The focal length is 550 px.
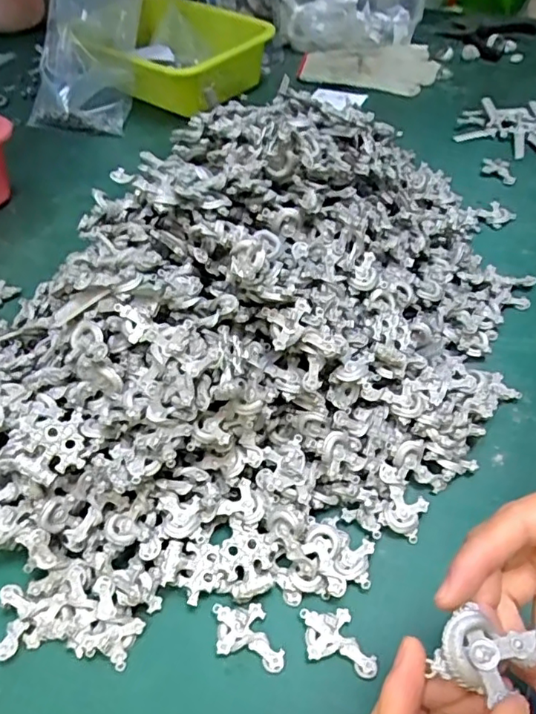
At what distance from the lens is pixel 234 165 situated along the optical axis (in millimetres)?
391

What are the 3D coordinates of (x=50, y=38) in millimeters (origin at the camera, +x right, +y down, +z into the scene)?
(-297, -433, 825)

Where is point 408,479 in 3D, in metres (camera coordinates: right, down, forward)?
(0.096, 0.084, 0.364)

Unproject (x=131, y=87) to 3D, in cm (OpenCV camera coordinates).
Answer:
(-18.5, -36.7, 81.1)

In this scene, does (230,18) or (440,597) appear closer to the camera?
(440,597)

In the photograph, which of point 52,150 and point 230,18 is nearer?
point 52,150

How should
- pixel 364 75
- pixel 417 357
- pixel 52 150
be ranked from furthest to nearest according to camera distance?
pixel 364 75 > pixel 52 150 > pixel 417 357

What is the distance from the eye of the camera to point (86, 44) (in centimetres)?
80.5

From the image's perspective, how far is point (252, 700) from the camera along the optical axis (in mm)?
288

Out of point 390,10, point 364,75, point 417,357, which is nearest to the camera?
point 417,357

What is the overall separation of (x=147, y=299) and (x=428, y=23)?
3.034 ft

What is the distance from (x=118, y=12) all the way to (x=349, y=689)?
0.817 metres

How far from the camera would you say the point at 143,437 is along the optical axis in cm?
32.9

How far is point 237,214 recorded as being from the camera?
0.403m

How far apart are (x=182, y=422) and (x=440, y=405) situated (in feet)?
0.587

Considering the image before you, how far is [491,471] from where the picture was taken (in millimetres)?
373

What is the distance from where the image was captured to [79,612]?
319 mm

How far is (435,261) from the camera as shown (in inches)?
19.63

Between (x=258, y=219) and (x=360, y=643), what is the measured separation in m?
0.282

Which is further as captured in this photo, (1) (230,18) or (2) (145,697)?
(1) (230,18)

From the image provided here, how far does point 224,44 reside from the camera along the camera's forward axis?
897 millimetres

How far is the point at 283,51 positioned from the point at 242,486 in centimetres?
83.8

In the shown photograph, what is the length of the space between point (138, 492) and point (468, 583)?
0.744 ft
